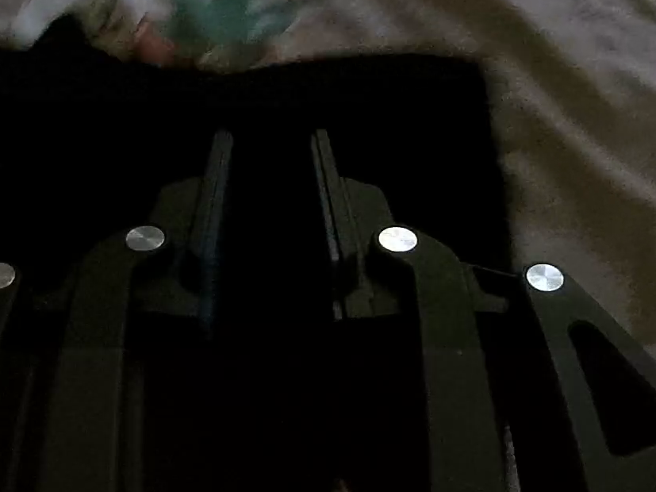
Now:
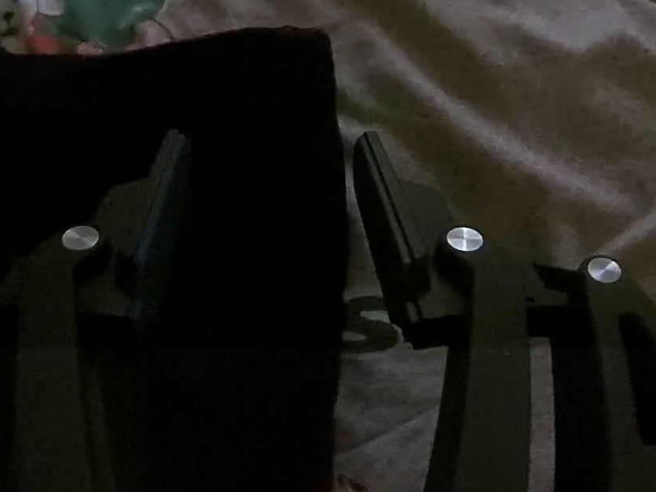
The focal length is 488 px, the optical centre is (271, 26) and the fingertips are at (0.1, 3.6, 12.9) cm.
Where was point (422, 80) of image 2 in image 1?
[554, 114]
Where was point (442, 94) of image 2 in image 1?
[571, 127]
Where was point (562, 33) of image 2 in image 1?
out of view
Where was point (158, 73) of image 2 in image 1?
[321, 87]
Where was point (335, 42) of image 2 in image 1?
[484, 73]
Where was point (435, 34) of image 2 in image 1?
[564, 73]
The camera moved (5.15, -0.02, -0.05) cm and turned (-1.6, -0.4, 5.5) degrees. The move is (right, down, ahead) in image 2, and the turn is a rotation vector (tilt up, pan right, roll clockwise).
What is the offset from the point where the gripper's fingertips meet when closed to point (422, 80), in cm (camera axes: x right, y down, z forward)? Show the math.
In image 1: (554, 114)
Lens distortion: too large to triangulate
Estimated depth: about 13.9 cm
Right of the camera: about 4.5 cm
Down from the camera: about 1.6 cm
From the fingertips = (right, down, depth) - fingertips = (4.5, 1.6, 13.9) - (0.1, 3.6, 12.9) = (4.4, -2.0, 1.0) cm
Would the fingertips close on that exact spot? maybe
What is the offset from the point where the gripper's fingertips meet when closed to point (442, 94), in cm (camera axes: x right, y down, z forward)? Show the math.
In image 1: (571, 127)
Lens distortion: too large to triangulate
Estimated depth: about 13.4 cm
Right of the camera: about 4.9 cm
Down from the camera: about 2.0 cm
From the fingertips = (right, down, depth) - fingertips = (4.9, 2.0, 13.4) - (0.1, 3.6, 12.9) = (4.8, -1.6, 0.5) cm
Would the fingertips close on that exact spot? maybe
